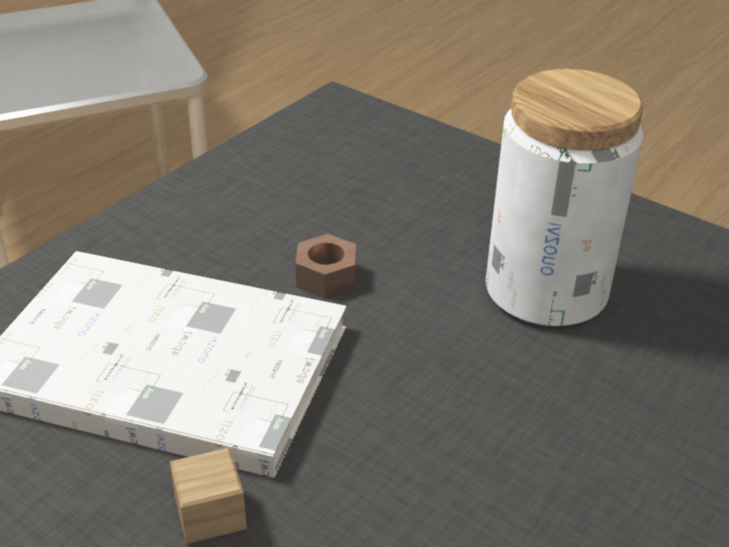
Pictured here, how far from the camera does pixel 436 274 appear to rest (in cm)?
66.8

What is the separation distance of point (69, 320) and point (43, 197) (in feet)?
5.718

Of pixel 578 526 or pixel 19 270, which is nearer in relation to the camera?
pixel 578 526

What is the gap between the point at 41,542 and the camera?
49.1cm

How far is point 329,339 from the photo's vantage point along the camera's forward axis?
1.929 ft

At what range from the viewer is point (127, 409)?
54.0 cm

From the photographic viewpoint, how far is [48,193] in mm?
2252

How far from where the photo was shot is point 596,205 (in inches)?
22.29

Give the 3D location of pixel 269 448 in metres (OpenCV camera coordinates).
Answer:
(-0.050, 0.091, 0.520)

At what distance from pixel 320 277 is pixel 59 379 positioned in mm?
173

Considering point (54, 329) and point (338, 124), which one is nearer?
point (54, 329)

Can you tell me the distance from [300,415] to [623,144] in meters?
0.237

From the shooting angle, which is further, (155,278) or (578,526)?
(155,278)

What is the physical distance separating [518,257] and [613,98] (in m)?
0.109

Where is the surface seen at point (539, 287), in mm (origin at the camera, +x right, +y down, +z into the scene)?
(107, 9, 604)

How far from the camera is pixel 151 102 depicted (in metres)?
1.689

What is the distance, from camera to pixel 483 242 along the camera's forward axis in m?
0.698
